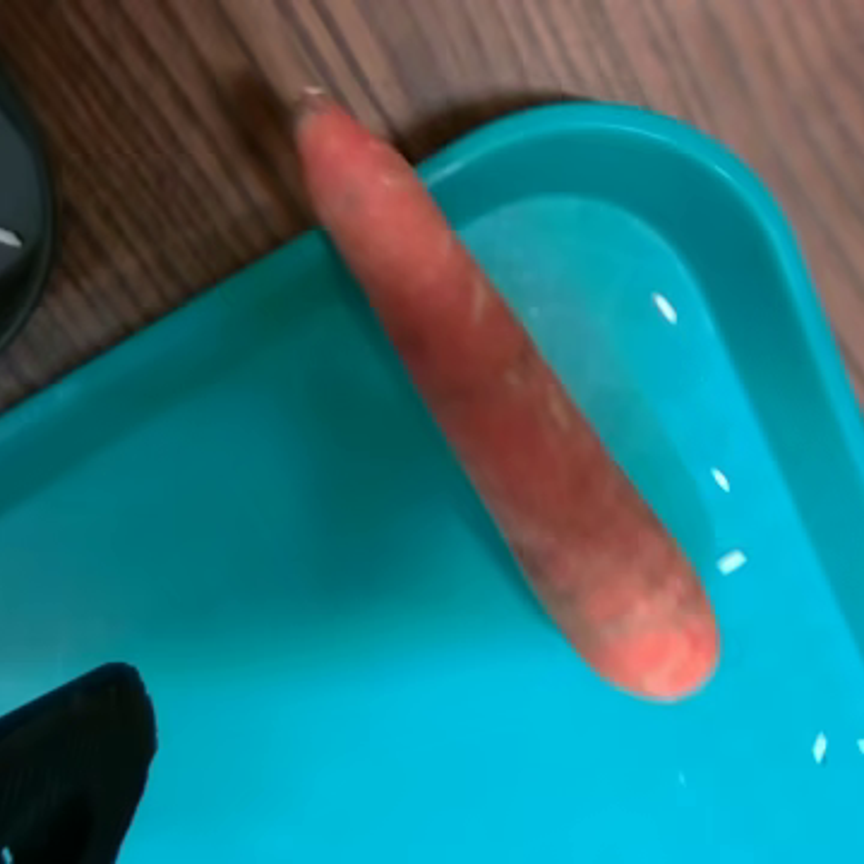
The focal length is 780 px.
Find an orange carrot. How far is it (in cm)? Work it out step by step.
Position in the image: (601, 555)
Edges: (295, 128), (693, 693)
Size in the image = √((693 - 295)² + (693 - 128)²) = 691 px
Actual size ≈ 12.6 cm
Depth = focal length × actual size / size in the image = 780 × 12.6 / 691 = 14.2 cm
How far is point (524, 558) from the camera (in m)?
0.142
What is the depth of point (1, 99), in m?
0.115
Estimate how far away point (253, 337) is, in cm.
13.4
